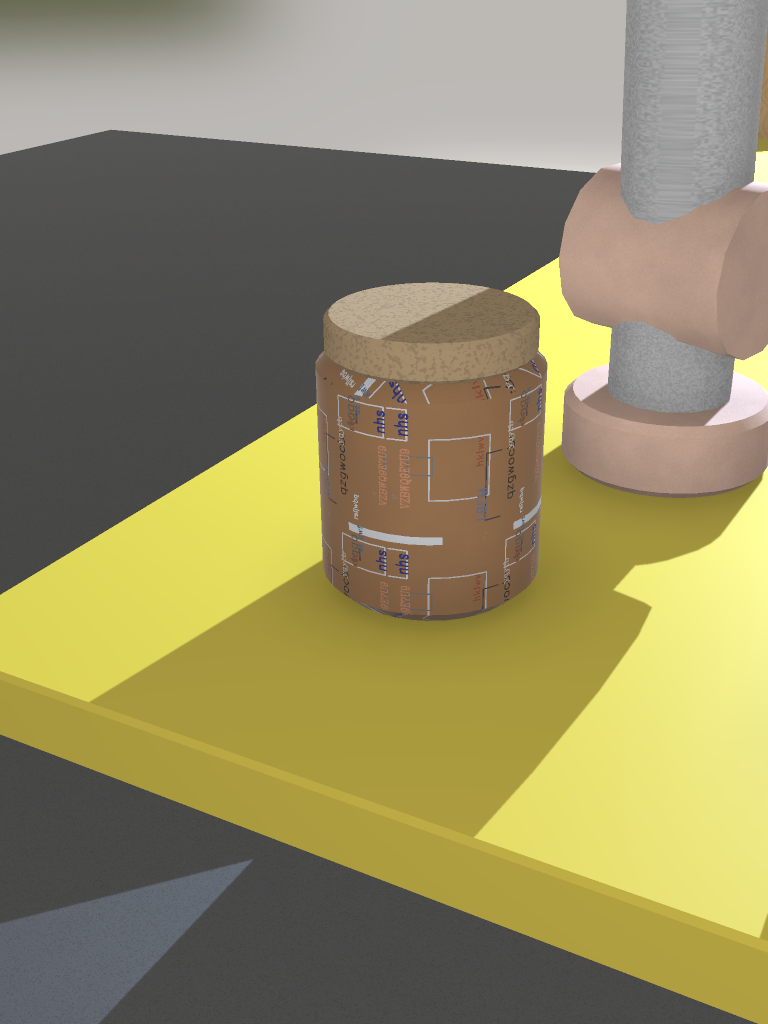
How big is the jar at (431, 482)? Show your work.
Actual size ~ 13.1 cm
Edge pixels: (431, 283), (431, 620)
Size in the image = 620 - 283 = 337 px
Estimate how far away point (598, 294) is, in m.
0.57
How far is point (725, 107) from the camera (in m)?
0.51
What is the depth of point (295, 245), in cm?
414.5
